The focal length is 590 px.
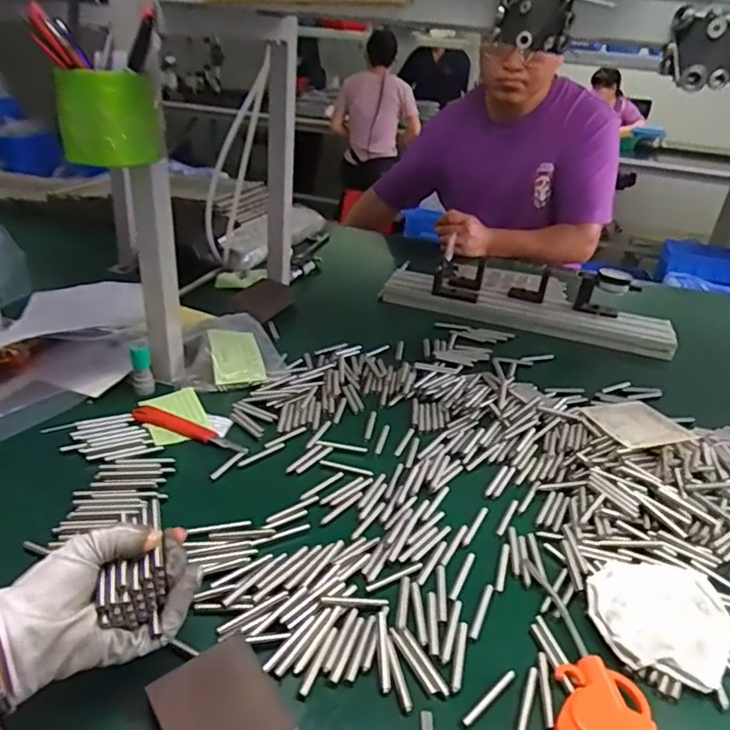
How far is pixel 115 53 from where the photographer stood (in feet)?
1.84

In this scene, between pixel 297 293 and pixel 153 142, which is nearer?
pixel 153 142

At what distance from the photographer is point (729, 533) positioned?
575 mm

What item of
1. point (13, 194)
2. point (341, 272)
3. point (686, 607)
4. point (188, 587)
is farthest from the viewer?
point (13, 194)

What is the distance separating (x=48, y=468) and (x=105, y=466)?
6.1cm

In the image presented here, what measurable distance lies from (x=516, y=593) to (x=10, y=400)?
0.59m

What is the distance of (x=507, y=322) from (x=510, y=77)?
0.57 m

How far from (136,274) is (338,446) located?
602mm

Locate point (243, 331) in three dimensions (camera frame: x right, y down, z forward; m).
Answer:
(-0.170, -0.047, 0.820)

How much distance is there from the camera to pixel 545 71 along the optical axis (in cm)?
122.9

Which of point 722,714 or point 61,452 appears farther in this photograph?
point 61,452

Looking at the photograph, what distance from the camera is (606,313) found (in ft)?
3.29

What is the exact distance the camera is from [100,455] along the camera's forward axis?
61.5 centimetres

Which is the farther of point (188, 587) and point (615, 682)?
point (615, 682)

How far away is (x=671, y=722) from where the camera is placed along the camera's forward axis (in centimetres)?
41.1

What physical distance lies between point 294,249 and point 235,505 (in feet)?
2.54

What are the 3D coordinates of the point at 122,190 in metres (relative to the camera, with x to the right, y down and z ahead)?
(-0.513, -0.369, 1.236)

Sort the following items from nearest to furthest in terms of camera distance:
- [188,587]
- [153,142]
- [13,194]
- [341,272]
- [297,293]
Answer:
1. [188,587]
2. [153,142]
3. [297,293]
4. [341,272]
5. [13,194]

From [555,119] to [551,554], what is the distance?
1.10 meters

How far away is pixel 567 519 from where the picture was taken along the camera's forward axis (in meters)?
0.57

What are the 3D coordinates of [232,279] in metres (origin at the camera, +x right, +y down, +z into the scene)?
(-0.243, -0.157, 1.077)

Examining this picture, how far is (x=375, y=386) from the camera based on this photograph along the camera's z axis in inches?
30.61

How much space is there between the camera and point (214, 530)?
20.87 inches
